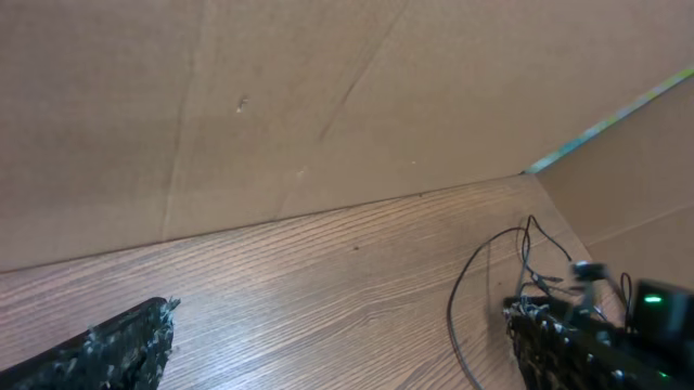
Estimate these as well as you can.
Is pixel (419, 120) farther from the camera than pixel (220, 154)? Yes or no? Yes.
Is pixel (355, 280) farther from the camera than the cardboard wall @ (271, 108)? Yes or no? Yes.
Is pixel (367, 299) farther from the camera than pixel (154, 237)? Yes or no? Yes.
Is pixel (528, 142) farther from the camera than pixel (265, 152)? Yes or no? Yes.
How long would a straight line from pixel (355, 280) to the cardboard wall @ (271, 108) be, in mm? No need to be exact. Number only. 301
